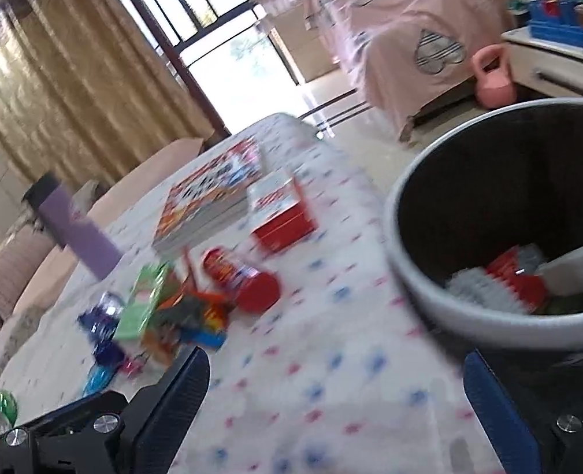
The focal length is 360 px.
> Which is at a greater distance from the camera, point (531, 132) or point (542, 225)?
Point (542, 225)
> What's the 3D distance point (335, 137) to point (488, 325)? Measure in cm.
180 cm
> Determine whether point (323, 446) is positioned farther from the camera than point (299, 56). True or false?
False
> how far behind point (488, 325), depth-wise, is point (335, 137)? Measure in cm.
170 cm
